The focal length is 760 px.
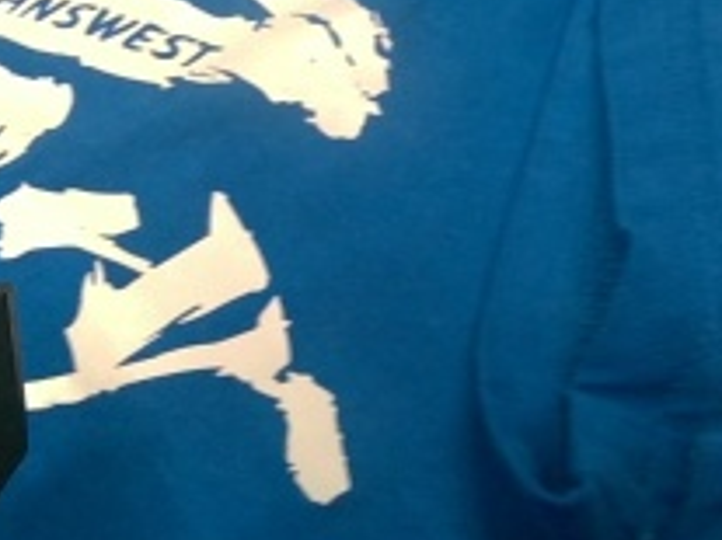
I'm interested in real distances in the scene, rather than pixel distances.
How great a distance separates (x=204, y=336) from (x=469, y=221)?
4.5 cm

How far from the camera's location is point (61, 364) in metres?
0.107

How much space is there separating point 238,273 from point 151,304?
1.4 cm

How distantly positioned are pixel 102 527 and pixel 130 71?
0.078 metres

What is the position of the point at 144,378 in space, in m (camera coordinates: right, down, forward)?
(-0.031, 0.015, 0.106)

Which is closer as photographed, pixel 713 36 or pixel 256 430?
pixel 256 430

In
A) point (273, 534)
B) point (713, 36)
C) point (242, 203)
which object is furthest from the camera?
point (713, 36)

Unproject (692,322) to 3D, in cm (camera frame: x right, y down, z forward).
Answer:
(4.9, 0.8, 11.5)

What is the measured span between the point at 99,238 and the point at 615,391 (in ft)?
0.263

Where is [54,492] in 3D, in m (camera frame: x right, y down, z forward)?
(-0.041, 0.030, 0.098)

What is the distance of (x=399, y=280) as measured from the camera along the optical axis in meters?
0.116

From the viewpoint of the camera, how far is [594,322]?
114 millimetres

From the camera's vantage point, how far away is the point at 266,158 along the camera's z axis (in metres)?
0.126

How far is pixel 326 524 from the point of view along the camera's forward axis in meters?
0.099

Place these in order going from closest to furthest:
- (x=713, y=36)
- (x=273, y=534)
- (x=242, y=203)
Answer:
(x=273, y=534), (x=242, y=203), (x=713, y=36)

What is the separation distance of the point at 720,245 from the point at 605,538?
51 millimetres

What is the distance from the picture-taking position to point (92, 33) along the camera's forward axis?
13.7cm

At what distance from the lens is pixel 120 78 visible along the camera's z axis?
0.434 feet

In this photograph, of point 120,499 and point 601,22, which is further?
point 601,22

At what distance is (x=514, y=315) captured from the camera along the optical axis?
11.4cm

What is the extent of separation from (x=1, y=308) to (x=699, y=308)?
96 mm

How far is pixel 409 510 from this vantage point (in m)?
0.100
